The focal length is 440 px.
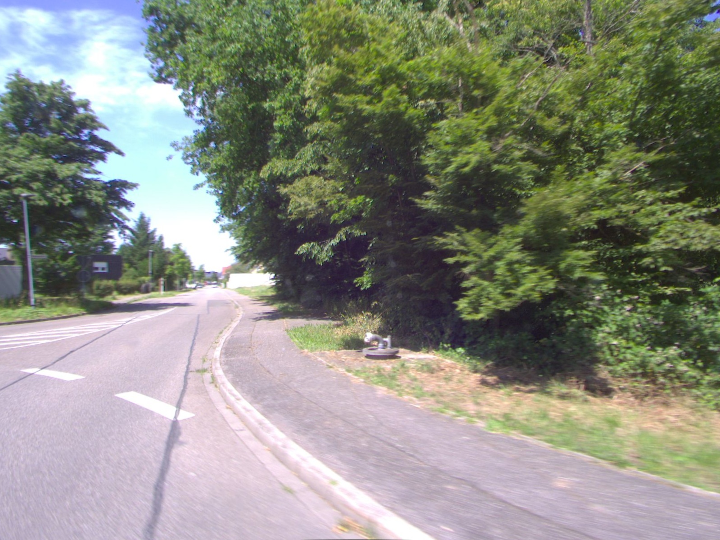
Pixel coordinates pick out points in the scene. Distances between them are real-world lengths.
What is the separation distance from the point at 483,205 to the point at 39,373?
7717 millimetres

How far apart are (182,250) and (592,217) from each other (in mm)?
60930

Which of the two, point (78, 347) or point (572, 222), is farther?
point (78, 347)

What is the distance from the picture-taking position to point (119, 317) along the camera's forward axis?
17.6 metres

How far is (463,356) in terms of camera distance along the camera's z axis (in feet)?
25.0

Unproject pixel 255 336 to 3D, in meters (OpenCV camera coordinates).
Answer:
(-2.60, 1.60, 10.93)

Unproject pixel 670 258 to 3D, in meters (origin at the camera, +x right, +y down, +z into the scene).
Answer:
(4.15, -0.14, 5.96)

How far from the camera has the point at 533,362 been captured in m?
7.18

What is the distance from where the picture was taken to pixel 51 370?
745 centimetres

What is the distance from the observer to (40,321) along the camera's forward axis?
1692 centimetres

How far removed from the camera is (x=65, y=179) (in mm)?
21460

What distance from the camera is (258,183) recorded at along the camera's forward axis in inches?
781

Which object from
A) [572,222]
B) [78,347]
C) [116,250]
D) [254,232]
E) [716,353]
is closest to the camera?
[572,222]

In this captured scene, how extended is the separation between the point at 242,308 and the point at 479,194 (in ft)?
54.5

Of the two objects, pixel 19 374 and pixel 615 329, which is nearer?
pixel 615 329

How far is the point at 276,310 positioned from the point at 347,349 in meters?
11.1

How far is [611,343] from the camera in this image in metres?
6.53

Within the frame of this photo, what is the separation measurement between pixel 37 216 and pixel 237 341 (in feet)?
59.3

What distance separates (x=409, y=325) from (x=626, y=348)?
4.84 meters

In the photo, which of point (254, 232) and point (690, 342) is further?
point (254, 232)

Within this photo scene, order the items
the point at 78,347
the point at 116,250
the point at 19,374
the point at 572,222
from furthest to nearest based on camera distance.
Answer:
the point at 116,250 > the point at 78,347 > the point at 19,374 > the point at 572,222

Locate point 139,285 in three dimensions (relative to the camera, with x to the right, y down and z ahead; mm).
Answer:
(-22939, 1501, 45711)

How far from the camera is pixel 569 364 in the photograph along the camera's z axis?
6534 mm
